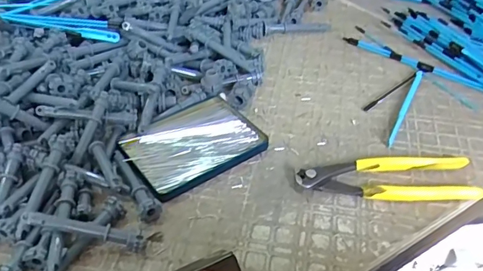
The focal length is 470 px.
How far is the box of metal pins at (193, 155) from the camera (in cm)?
48.3
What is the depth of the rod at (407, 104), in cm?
53.1
